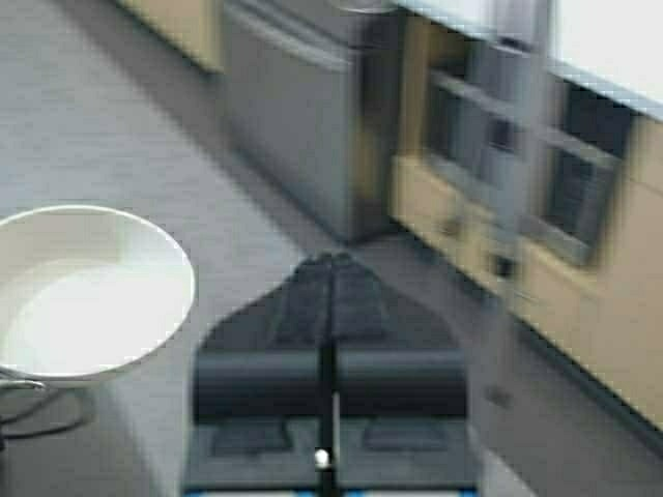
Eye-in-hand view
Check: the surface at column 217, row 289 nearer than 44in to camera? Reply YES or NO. NO
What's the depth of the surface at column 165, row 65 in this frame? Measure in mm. About 2695mm.
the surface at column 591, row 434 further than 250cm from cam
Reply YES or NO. NO
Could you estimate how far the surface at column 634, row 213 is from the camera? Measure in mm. It's roughly 1306mm from the lens.
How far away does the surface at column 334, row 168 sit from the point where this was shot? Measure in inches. 70.8in from the camera.
